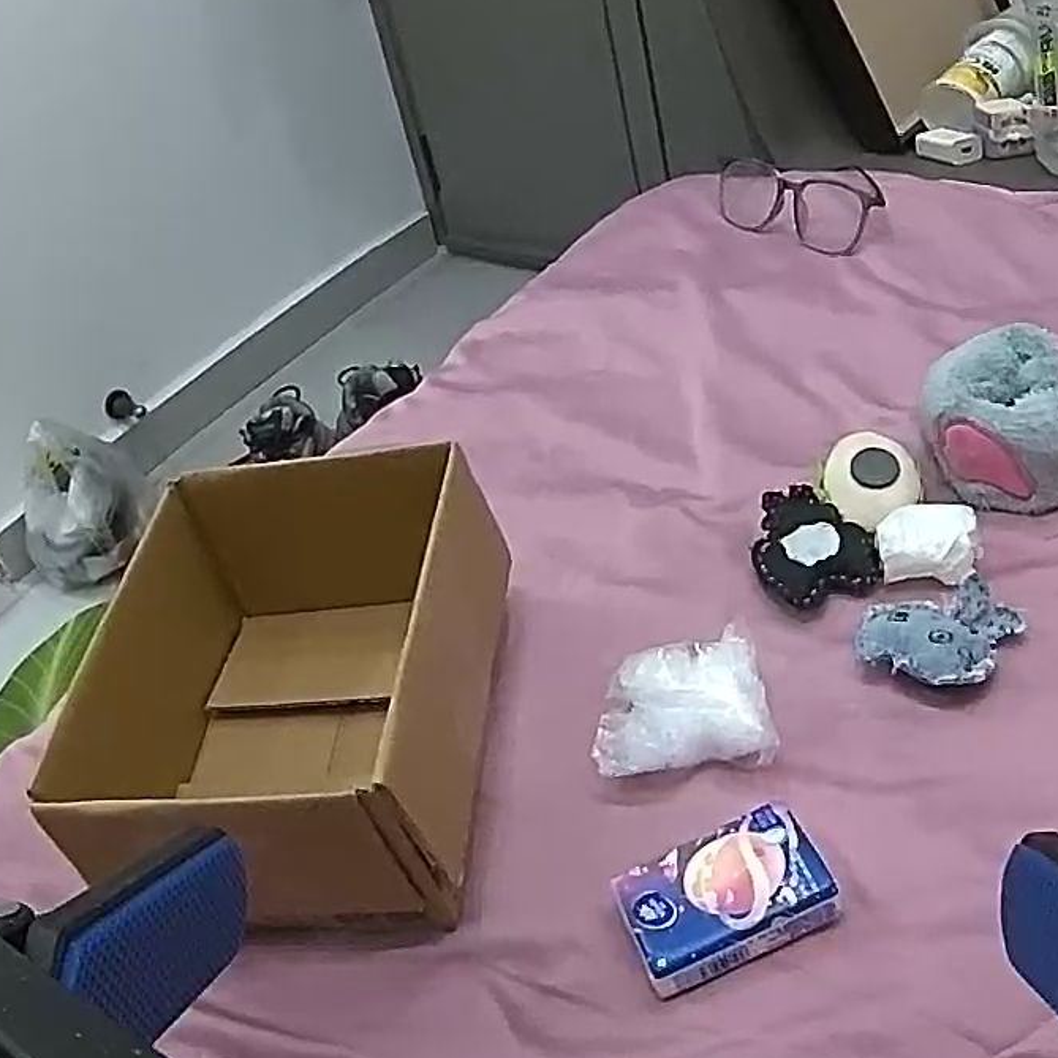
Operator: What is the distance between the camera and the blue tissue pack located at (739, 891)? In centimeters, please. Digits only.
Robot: 41
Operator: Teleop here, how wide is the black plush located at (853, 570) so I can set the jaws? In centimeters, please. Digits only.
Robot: 5
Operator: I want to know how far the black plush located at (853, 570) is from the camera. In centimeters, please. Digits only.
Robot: 53
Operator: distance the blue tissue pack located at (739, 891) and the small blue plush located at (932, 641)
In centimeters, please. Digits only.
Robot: 14
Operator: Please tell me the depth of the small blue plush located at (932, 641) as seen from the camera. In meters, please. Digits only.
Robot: 0.47
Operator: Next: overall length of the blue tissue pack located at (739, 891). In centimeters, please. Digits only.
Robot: 7
